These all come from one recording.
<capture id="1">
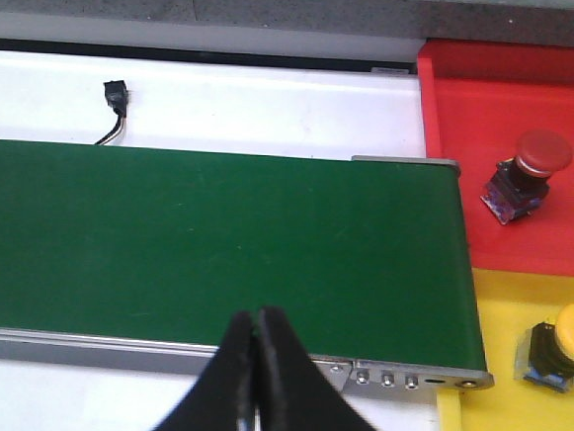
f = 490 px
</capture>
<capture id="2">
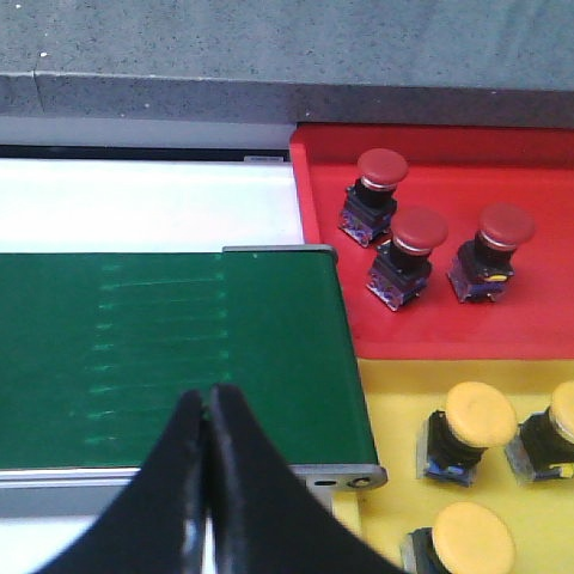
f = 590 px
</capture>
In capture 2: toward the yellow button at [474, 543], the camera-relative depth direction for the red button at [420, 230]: closer
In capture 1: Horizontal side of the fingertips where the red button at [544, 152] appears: right
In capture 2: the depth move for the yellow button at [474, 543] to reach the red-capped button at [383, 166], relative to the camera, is farther
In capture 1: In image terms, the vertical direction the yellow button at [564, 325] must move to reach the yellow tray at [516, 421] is down.
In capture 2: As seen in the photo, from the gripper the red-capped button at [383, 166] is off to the right.
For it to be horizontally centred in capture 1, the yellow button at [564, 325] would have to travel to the left.
